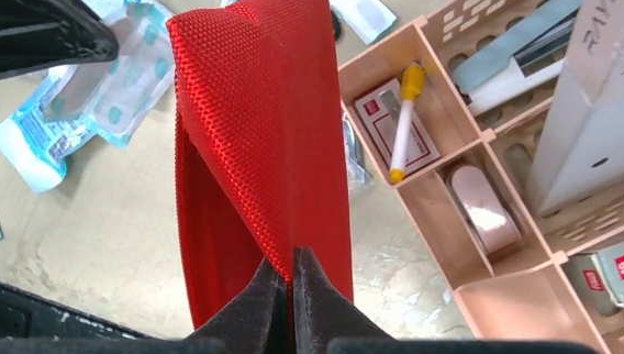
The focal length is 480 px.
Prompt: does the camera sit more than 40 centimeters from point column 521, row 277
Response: no

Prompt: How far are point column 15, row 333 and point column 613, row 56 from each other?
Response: 53.7 centimeters

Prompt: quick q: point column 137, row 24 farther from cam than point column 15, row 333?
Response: no

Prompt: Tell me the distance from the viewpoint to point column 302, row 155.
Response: 13.5 centimeters

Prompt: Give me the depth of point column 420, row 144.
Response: 36.0 centimeters

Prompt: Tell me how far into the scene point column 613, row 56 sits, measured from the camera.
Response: 12.6 centimeters

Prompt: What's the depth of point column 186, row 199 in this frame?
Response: 14.2 centimeters

